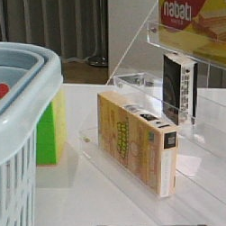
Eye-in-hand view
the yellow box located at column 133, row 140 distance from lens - 51.6 centimetres
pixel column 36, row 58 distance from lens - 36.4 centimetres
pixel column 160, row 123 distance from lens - 48.0 centimetres
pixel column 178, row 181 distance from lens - 53.1 centimetres
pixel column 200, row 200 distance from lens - 49.4 centimetres
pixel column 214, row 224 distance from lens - 44.9 centimetres
